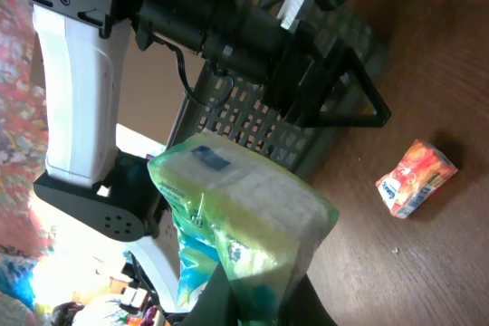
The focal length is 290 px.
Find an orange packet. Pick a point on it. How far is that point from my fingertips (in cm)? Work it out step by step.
Where the fingertips would meet: pixel (253, 269), depth ~ 9.5 cm
Orange packet: pixel (425, 168), depth ~ 28.8 cm
Forward = object depth - fingertip depth = 28.8 - 9.5 = 19.3 cm
Right of the fingertips ~ 16.8 cm
Down from the fingertips ~ -2.8 cm
Straight-line distance = sqrt(forward**2 + right**2 + down**2) = sqrt(19.3**2 + 16.8**2 + (-2.8)**2) = 25.7 cm
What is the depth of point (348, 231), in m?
0.41
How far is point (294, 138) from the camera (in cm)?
56.7
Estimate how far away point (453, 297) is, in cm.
24.1
